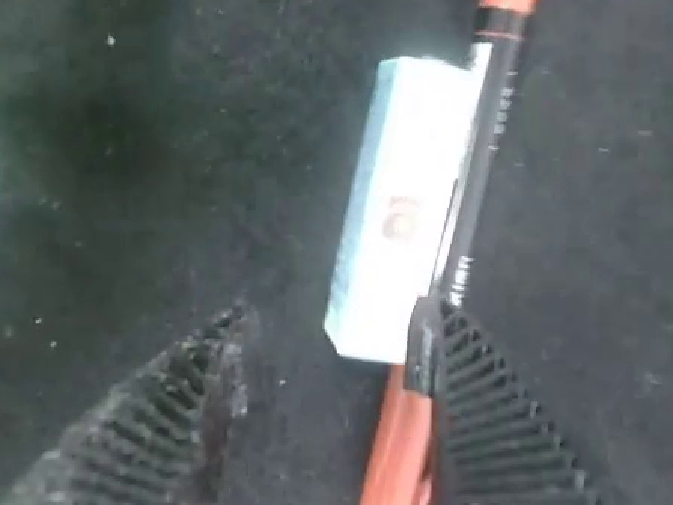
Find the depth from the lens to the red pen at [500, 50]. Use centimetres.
14.0

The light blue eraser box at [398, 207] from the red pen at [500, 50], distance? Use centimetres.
3.8

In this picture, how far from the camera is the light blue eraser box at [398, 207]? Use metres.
0.139

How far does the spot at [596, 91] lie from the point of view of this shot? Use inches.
6.1

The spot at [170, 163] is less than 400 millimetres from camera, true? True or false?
True.

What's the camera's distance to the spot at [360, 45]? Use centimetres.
14.7

